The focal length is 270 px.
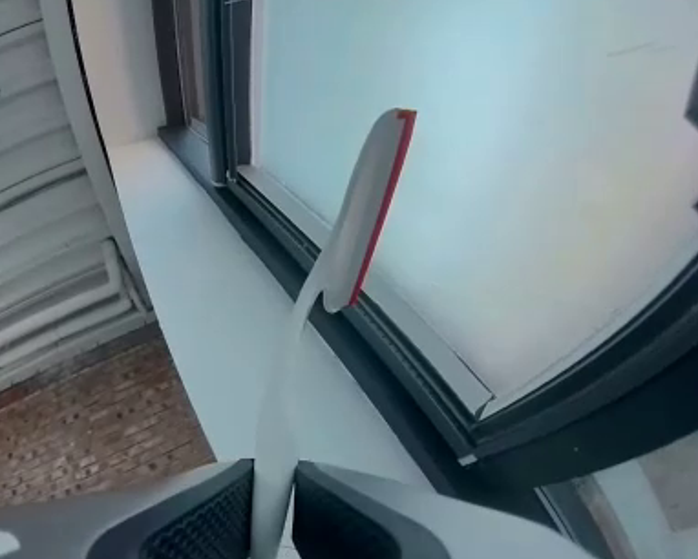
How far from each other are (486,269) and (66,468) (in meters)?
1.808

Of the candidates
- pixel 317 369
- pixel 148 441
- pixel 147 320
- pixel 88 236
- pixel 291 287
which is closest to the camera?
pixel 317 369

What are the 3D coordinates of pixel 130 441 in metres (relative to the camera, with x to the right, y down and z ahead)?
(-1.068, 0.791, 0.945)

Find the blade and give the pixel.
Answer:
(368, 207)

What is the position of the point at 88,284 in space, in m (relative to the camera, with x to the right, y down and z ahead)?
(-1.532, -0.036, 1.207)

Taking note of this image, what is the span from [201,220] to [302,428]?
541mm

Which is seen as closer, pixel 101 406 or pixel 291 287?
pixel 291 287

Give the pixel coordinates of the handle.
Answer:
(282, 402)

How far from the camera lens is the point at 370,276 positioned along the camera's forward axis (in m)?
0.469

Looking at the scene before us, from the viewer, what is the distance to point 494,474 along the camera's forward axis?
29.1 centimetres

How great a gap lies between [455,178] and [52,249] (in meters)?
1.855

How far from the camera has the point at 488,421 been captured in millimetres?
307

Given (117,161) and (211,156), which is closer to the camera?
(211,156)

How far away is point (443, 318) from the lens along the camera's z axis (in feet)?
1.326

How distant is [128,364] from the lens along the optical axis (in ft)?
3.993

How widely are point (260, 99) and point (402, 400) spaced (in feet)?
2.170

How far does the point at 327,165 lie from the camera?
488 mm

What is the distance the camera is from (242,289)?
49.6 cm

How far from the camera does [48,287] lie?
1062mm
